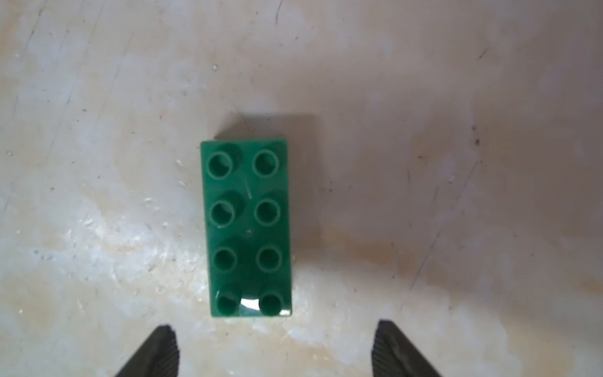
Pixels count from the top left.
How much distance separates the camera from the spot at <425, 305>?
156 millimeters
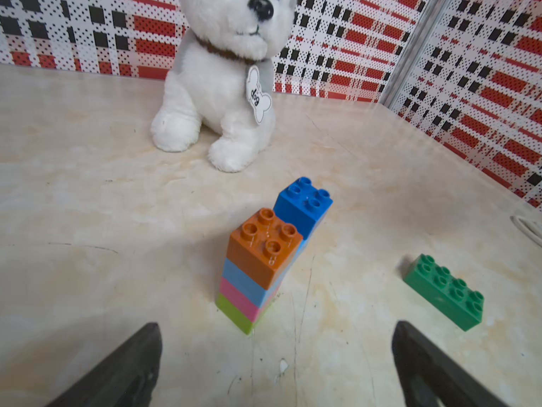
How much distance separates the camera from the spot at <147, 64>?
460 millimeters
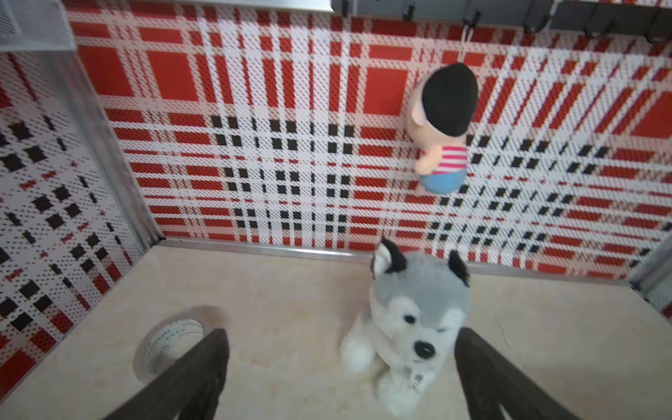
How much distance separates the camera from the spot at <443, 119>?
318 millimeters
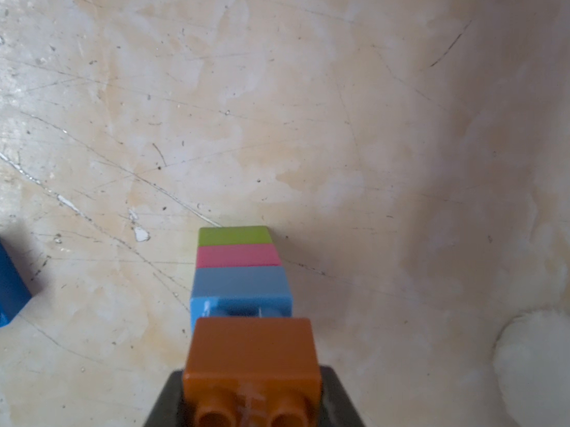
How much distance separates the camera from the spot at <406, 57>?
155 millimeters
